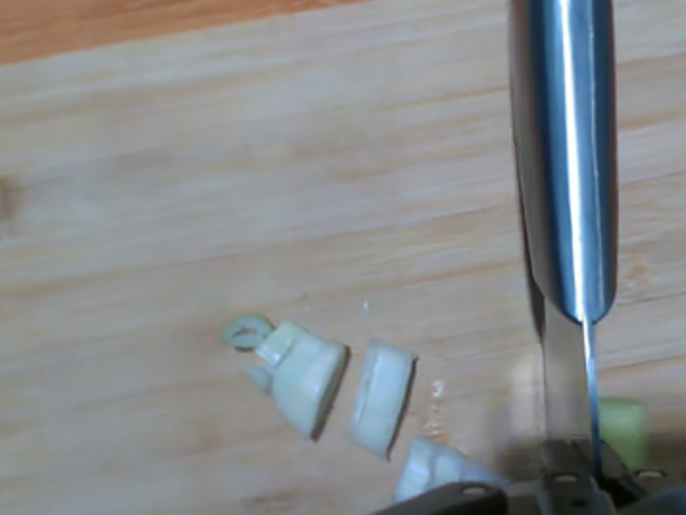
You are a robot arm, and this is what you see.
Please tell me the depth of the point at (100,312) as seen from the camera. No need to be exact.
25 centimetres

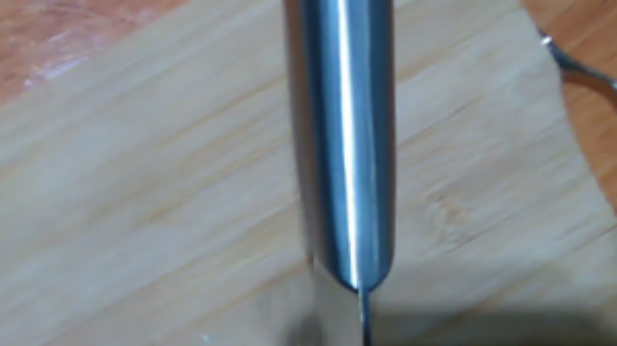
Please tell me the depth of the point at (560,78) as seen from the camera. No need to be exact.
33 centimetres

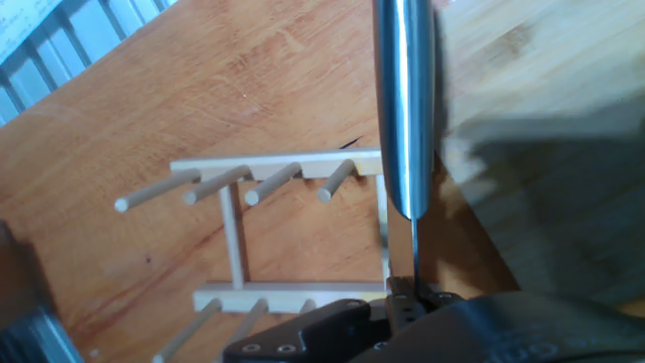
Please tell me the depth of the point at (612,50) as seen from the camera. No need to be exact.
29 centimetres

